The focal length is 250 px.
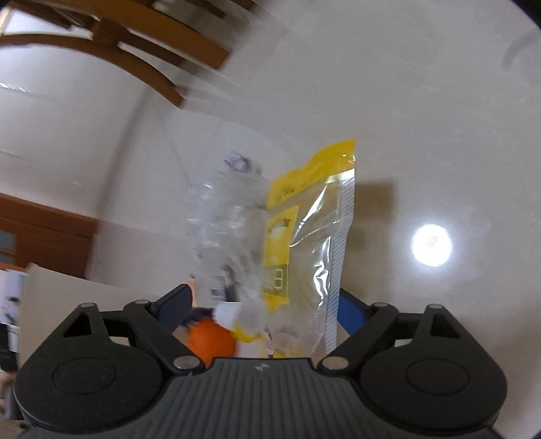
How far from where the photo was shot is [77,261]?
73.63 inches

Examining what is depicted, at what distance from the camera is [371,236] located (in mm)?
206

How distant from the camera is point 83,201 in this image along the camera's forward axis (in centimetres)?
180.0

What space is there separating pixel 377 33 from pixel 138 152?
127.4cm

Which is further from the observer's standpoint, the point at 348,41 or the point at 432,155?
the point at 348,41

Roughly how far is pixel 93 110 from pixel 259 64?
1.754 meters

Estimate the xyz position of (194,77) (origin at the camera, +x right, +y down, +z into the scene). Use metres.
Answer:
(-0.248, -0.547, 0.755)

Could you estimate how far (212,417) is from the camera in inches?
1.45

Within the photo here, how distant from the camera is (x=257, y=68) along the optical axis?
430 mm

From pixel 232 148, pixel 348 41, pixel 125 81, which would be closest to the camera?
pixel 348 41

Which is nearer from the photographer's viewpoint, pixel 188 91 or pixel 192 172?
pixel 192 172

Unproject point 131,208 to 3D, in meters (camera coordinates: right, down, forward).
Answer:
(-0.585, -0.089, 0.987)

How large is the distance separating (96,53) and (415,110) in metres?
0.864

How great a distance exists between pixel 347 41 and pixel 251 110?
0.208 meters

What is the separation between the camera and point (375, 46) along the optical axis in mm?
226

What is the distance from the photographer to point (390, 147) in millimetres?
204

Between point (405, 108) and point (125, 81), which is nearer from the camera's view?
point (405, 108)

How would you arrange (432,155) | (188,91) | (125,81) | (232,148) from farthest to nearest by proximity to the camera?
(125,81)
(188,91)
(232,148)
(432,155)

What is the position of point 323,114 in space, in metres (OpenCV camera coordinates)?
(0.075, -0.140, 0.276)

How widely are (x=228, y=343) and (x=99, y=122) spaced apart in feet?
6.604

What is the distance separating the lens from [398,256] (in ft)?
0.602

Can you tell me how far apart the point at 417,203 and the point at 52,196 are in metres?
2.462

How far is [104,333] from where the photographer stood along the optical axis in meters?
0.060
